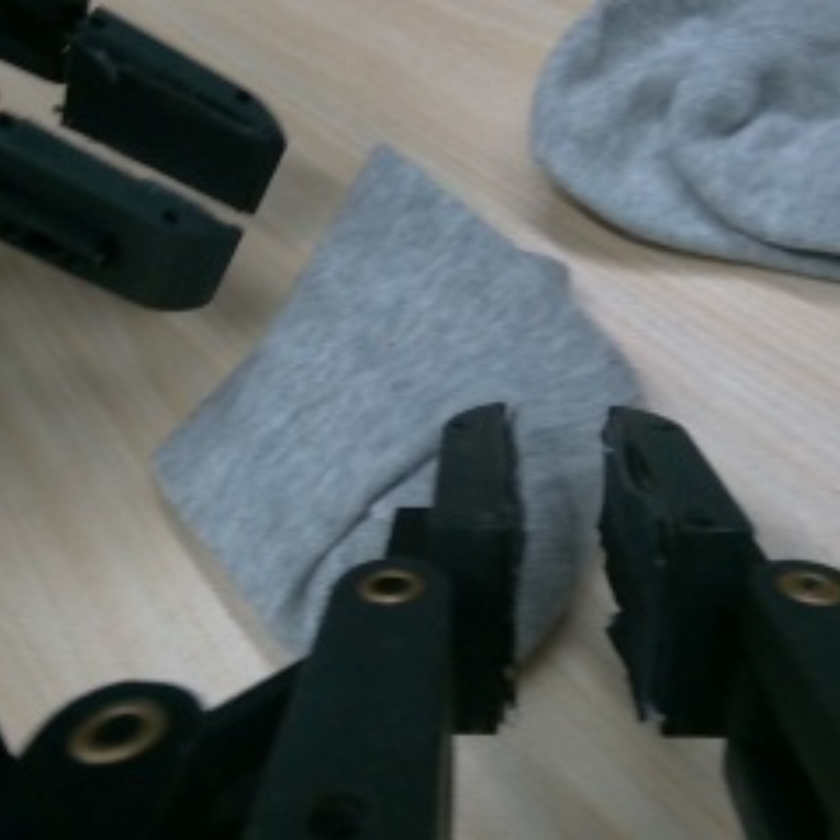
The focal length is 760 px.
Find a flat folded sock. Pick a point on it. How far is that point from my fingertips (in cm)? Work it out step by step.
Where the fingertips would meet: pixel (551, 478), depth ≈ 11.2 cm
Flat folded sock: pixel (386, 369), depth ≈ 14.1 cm
Forward = object depth − fingertip depth = 14.1 − 11.2 = 2.9 cm
Right of the fingertips ≈ -2.8 cm
Down from the fingertips ≈ -1.8 cm
Straight-line distance = √(forward² + right² + down²) = √(2.9² + (-2.8)² + (-1.8)²) = 4.4 cm
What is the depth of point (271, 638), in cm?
13.1
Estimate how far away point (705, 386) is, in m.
0.14
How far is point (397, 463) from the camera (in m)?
0.12
